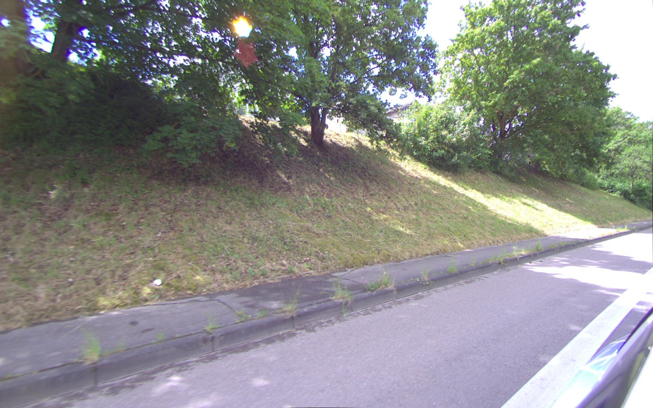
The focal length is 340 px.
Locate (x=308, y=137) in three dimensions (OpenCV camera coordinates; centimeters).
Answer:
(-60, -278, 1563)

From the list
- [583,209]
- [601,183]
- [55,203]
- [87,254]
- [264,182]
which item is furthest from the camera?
[601,183]

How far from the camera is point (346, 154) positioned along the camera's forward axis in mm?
15852

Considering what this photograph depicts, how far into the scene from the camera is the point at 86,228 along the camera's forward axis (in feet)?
18.4

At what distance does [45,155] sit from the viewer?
7.26m

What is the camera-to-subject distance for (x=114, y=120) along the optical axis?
29.3 ft

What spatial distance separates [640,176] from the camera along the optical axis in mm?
37331

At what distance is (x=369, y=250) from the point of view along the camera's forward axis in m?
7.71

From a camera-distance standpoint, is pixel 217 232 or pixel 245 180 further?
pixel 245 180

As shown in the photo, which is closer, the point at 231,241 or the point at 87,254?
the point at 87,254

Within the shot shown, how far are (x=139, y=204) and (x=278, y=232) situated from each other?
9.29 feet

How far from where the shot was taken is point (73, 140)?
8.11 meters

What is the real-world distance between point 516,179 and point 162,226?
84.0 feet

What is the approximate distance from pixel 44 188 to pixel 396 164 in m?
14.6

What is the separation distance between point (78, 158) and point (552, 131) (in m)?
33.8

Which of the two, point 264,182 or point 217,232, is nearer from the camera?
point 217,232

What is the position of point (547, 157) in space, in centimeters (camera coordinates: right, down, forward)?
(1636, -295, 2451)

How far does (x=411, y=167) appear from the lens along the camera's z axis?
18.1 m

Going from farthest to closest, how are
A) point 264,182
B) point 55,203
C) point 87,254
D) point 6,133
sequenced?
point 264,182
point 6,133
point 55,203
point 87,254

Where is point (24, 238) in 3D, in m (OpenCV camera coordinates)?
(-4.37, 0.54, 4.95)

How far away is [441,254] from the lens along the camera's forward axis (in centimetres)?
875

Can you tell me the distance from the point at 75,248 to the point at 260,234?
3.09m

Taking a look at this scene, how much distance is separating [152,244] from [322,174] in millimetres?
7563
